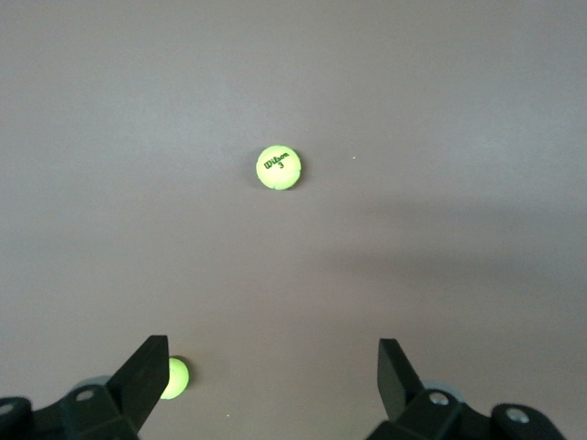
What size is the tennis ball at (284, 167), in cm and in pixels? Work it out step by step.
Actual size ≈ 6.8 cm
Edges: (256, 167), (301, 167)
Size in pixels = 301 − 256 = 45 px
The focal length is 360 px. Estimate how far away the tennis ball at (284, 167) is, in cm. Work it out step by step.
Depth = focal length × actual size / size in pixels = 360 × 6.8 / 45 = 54.4 cm
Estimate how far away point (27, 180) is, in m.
0.611
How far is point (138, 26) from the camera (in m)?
0.563
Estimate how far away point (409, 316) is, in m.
0.622
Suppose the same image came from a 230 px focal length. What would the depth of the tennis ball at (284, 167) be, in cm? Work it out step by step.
Depth = focal length × actual size / size in pixels = 230 × 6.8 / 45 = 34.8 cm
